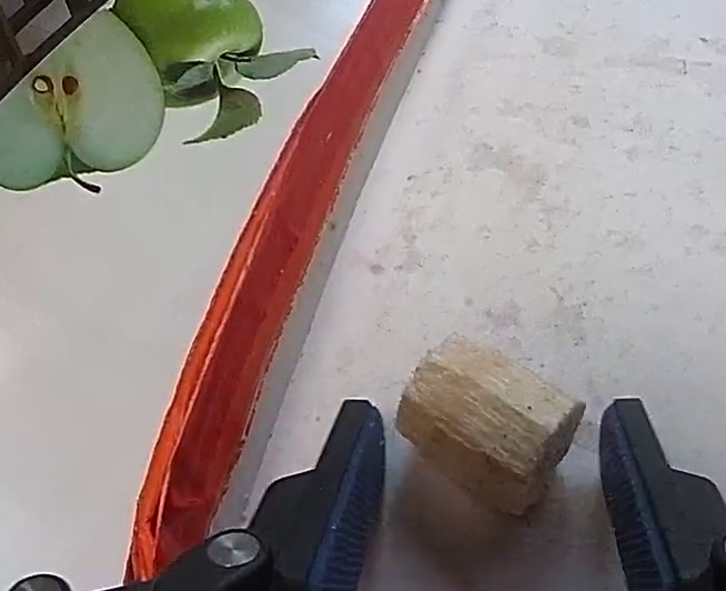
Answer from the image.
**Question:** Could you estimate how far the point at 318,210 is from the camera? (in centimetres) Answer in JSON.
**Answer:** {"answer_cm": 14.4}

**Question:** Of the point at 582,440 and the point at 558,236, which is a longer way from the camera? Answer in JSON.
**Answer:** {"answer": "point at 558,236"}

**Question:** Distance between the point at 558,236 and the point at 43,299 please
(in centimetres) Answer in JSON.
**Answer:** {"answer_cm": 12.3}

**Question:** Measure the point at 582,440 to the point at 689,414, straight line. (in centimetres) Answer in JSON.
**Answer:** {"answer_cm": 2.5}

**Question:** In this picture, how far from the camera is the point at 140,443? (in centimetres) Answer in JSON.
**Answer:** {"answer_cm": 13.6}

